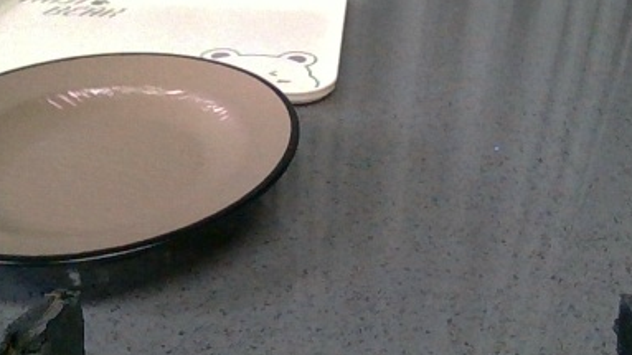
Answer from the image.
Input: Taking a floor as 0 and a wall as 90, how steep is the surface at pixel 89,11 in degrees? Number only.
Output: 1
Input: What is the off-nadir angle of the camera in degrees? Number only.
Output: 58
